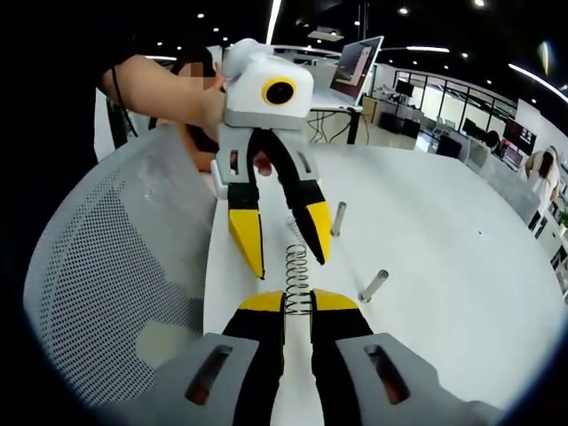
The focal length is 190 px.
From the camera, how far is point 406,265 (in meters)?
0.240

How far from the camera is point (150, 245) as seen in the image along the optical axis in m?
0.170

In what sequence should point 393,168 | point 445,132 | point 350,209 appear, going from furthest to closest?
point 445,132 > point 393,168 > point 350,209

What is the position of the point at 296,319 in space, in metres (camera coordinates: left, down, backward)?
(-0.005, 0.123, -0.182)

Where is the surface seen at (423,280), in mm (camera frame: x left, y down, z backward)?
(-199, 108, -218)

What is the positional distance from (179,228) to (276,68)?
8.89 inches

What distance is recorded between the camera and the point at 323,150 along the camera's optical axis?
56.7 cm

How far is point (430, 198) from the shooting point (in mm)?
400

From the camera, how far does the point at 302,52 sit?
4.231 m

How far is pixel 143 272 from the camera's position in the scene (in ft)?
0.484

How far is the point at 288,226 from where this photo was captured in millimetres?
296

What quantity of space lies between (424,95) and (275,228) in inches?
248.58

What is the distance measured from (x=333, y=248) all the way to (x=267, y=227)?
0.106 m

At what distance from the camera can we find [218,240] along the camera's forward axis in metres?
0.264

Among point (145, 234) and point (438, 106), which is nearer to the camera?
point (145, 234)

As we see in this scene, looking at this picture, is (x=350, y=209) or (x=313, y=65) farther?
(x=313, y=65)

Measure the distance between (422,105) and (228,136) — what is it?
20.738 ft
